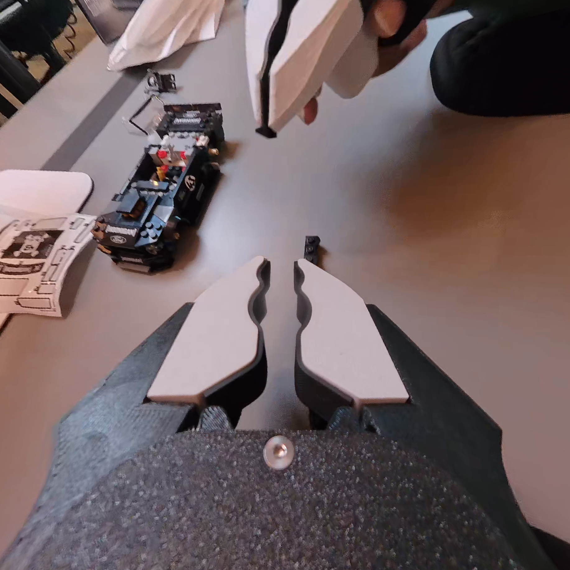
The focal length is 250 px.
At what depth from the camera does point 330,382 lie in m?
0.07

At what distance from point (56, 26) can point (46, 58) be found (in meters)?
0.24

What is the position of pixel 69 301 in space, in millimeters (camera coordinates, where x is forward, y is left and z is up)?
(211, 182, -13)

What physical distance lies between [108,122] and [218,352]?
39.0 cm

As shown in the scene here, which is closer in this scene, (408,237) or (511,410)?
(511,410)

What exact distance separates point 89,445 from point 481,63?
33.9 centimetres

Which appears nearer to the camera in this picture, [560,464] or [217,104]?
[560,464]

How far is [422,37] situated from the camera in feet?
0.50

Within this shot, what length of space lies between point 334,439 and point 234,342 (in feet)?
0.13

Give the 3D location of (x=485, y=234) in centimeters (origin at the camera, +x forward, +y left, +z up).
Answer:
(17.1, -13.6, 3.5)

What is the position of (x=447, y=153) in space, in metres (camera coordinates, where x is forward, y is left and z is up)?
(0.203, -0.133, 0.108)

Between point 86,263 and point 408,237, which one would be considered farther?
point 86,263

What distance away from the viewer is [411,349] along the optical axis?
0.08m

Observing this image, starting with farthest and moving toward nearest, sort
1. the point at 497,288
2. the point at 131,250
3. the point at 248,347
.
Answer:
1. the point at 131,250
2. the point at 497,288
3. the point at 248,347

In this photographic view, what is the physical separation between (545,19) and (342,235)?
262mm

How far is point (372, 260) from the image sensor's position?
0.584 feet

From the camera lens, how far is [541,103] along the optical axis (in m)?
0.20

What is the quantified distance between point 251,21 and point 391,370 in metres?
0.17

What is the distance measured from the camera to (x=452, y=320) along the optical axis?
0.15m

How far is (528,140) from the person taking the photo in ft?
0.64

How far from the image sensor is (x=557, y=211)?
168mm

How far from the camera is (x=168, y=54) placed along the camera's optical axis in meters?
0.33

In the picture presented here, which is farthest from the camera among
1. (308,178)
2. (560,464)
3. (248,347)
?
(308,178)
